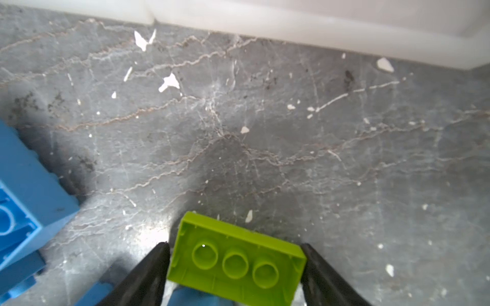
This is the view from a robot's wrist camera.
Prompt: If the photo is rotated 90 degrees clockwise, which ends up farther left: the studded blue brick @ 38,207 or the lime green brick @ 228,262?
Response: The lime green brick.

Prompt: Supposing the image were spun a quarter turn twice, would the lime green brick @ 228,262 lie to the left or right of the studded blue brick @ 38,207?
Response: Left.

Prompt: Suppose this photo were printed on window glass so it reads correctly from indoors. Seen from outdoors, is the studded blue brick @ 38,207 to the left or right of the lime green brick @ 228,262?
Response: Right.

